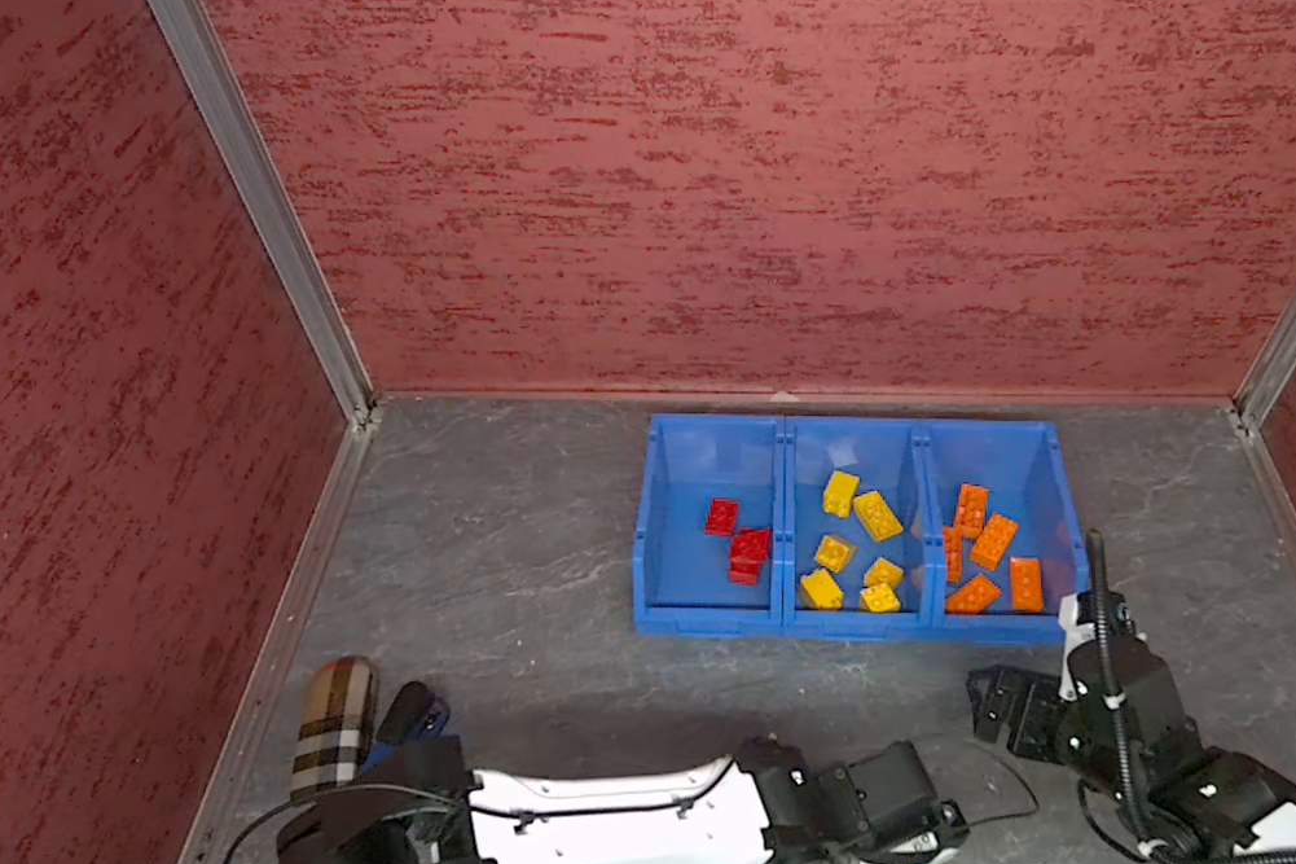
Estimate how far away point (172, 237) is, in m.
0.890
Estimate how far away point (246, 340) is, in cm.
102.4
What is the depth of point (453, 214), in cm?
105.9
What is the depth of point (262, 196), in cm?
101.2
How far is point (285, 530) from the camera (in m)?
1.115
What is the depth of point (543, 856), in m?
0.466
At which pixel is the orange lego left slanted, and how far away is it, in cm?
(979, 593), 104.1 cm
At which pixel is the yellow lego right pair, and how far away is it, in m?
(831, 552), 1.069 m
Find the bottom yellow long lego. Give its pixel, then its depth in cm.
(877, 516), 109.9 cm
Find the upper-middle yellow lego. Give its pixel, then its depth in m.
(840, 487), 1.121 m
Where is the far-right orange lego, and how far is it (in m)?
(971, 508), 1.106 m
